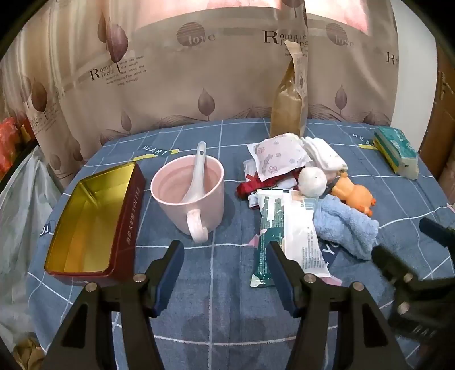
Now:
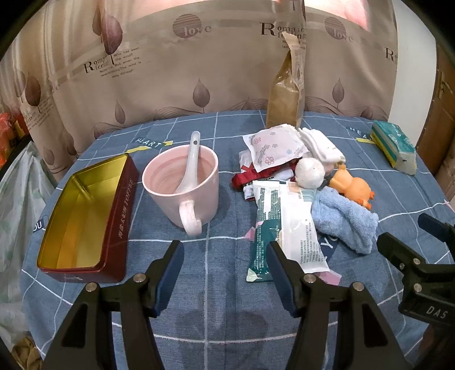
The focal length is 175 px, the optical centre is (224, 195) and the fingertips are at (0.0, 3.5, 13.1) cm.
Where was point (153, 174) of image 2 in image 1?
[161, 183]
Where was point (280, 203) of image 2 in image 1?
[283, 211]
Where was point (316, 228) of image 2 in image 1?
[318, 235]
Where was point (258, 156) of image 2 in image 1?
[262, 165]
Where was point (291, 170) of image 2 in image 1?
[294, 178]
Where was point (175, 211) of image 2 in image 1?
[183, 219]
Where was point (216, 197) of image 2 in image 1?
[222, 205]
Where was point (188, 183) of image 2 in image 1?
[194, 192]
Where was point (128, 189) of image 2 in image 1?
[136, 196]
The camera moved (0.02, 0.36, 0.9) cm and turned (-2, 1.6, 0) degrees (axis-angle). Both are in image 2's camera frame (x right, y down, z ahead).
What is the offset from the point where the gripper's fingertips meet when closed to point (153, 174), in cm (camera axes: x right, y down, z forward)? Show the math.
Same point in image 1: (161, 183)
Lens distortion: small
Without the rotation = (161, 183) rotated by (2, -1.6, 0) degrees = (155, 177)
Disparity in y = 177 - 174 = 3 px, too small to triangulate
Depth: about 21.9 cm
Right of the camera: about -9.4 cm
Down from the camera: about -2.8 cm
From the fingertips = (right, down, depth) - fingertips = (-9.4, -2.8, 21.9) - (0.0, 3.5, 13.1) = (-9.4, -6.3, 8.8) cm
Between the fingers? no
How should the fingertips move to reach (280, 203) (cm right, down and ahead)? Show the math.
Same point in image 1: (283, 211)
Lens distortion: small
Without the rotation = (283, 211) rotated by (2, -1.6, 0) degrees = (277, 205)
Disparity in x = 277 - 280 = -3 px, too small to triangulate
Depth: about 20.6 cm
Right of the camera: about 6.8 cm
Down from the camera: about 0.9 cm
From the fingertips = (right, down, depth) - fingertips = (6.8, 0.9, 20.6) - (0.0, 3.5, 13.1) = (6.8, -2.6, 7.5) cm
Between the fingers? no
